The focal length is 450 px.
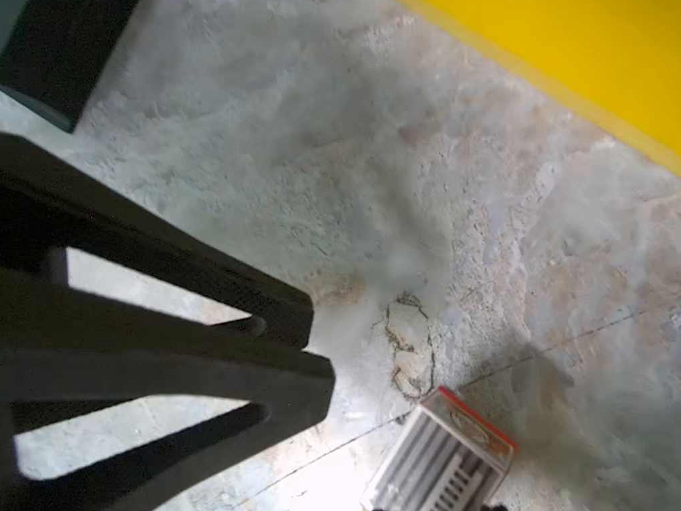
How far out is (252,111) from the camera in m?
0.20

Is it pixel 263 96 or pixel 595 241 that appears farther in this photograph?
pixel 263 96

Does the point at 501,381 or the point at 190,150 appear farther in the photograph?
the point at 190,150

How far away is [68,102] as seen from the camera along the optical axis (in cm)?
24.3

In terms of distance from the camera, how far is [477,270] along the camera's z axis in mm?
145

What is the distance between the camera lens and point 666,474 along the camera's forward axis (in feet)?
0.36

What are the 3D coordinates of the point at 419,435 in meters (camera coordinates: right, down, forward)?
(0.023, 0.047, 0.124)

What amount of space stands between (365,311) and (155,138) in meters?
0.13

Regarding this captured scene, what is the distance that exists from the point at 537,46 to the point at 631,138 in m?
0.04

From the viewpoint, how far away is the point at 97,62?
0.24 m

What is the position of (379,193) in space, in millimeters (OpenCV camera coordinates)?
(16, -21, 166)

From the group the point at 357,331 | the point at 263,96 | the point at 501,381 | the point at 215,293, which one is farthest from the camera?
the point at 263,96

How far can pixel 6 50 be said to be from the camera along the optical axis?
0.737 ft

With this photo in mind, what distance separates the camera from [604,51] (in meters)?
0.13

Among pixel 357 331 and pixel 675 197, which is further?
pixel 357 331

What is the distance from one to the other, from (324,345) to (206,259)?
6.8 cm

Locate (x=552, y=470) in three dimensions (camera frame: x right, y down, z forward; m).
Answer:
(0.063, 0.060, 0.124)

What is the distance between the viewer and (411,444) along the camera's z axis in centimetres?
12.4

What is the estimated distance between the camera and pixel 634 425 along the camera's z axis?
0.12m

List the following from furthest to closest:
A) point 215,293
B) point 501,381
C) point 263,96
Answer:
point 263,96
point 501,381
point 215,293

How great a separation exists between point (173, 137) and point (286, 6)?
0.07 metres

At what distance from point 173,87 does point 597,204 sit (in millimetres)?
187

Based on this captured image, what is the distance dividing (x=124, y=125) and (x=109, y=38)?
0.04 metres
